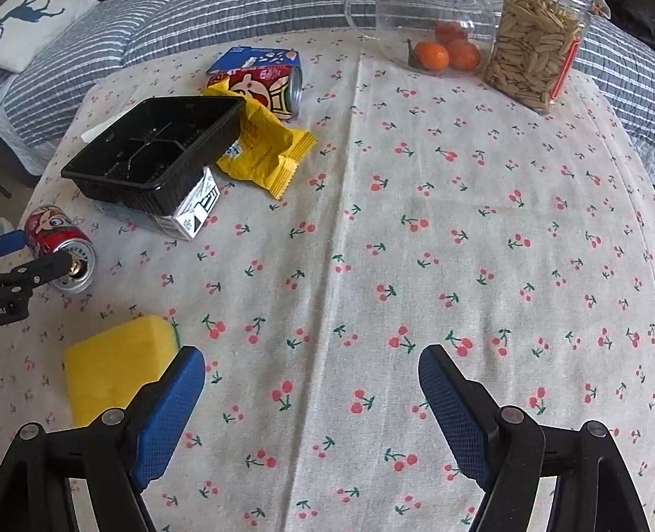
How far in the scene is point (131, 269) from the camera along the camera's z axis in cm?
22.7

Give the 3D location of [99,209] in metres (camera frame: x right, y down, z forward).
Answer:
(-0.220, -0.055, 0.258)

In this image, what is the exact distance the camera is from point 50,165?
1.033 ft

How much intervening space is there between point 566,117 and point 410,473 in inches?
14.57

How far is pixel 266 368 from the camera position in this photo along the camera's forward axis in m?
0.186

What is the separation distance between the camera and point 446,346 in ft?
0.593

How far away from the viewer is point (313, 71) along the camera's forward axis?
309mm

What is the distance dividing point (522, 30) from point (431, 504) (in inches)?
15.22

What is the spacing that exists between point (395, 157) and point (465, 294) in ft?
0.394

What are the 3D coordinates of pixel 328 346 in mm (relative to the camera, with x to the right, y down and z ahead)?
(1, 47, 186)

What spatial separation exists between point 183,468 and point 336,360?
0.396 feet

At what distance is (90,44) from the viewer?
0.390 metres

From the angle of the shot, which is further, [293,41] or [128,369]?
[293,41]

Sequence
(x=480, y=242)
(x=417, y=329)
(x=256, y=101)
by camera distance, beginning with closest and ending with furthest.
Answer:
(x=417, y=329), (x=480, y=242), (x=256, y=101)

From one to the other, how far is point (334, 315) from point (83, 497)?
241mm

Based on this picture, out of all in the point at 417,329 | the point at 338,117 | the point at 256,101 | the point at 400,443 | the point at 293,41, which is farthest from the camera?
the point at 293,41

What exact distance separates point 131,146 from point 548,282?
12.82 inches

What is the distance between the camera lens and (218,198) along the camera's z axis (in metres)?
0.241

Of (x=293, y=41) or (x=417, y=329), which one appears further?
(x=293, y=41)

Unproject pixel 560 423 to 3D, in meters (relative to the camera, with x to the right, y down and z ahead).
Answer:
(0.148, 0.099, 0.149)

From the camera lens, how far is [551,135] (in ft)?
0.817

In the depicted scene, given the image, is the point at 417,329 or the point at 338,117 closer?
the point at 417,329

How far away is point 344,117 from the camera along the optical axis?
0.267 metres
